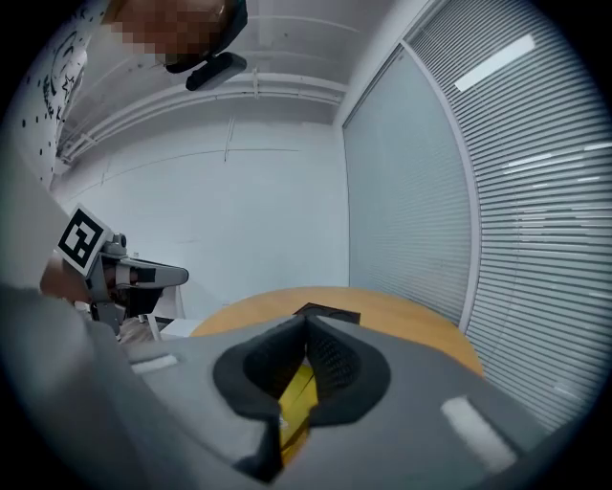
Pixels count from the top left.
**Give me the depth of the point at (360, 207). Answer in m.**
1.223

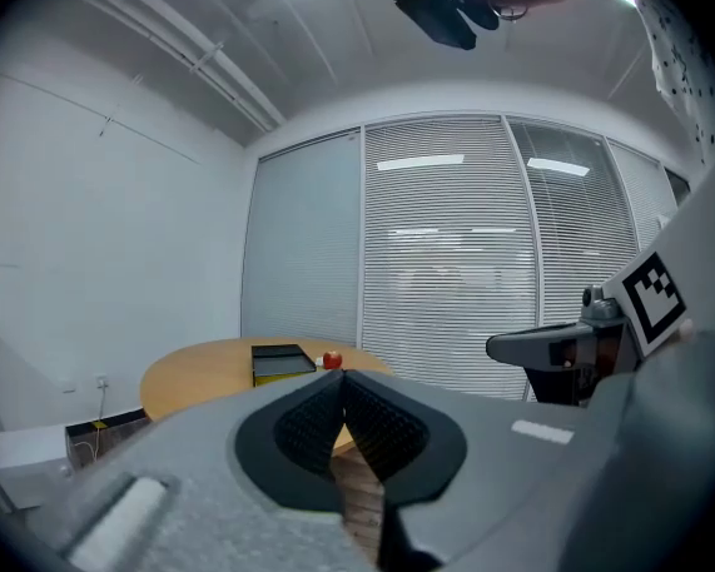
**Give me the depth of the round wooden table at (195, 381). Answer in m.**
0.469

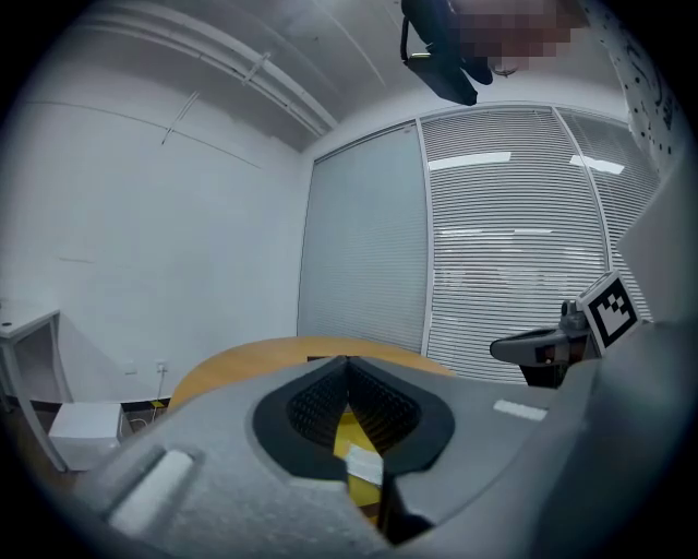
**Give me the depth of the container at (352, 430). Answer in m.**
0.294

